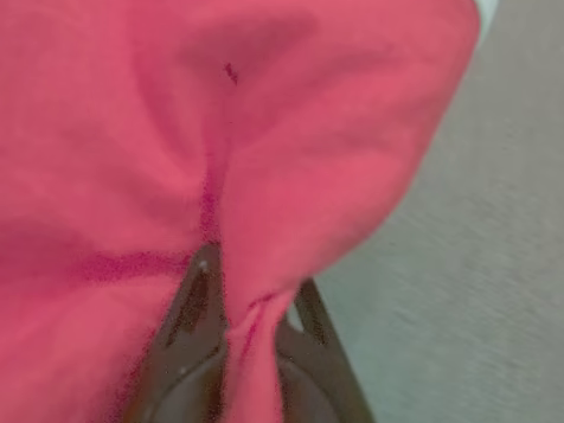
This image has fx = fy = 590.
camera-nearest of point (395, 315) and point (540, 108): point (395, 315)
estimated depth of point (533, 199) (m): 0.21
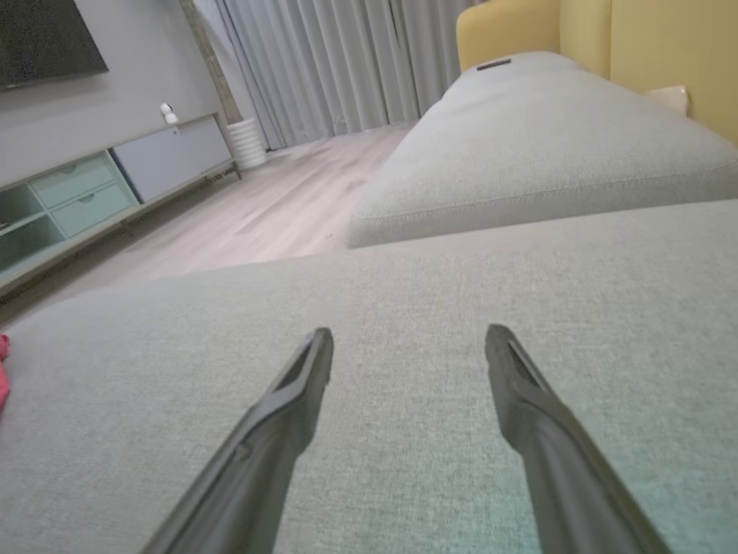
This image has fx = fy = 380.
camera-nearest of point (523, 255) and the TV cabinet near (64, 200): point (523, 255)
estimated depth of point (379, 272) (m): 0.30
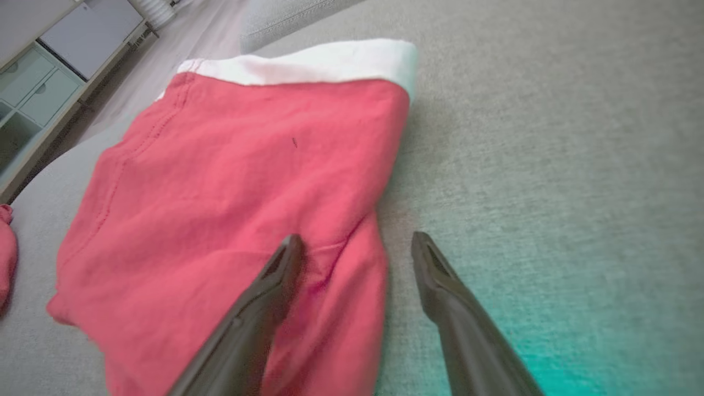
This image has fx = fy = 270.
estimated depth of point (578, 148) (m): 0.10
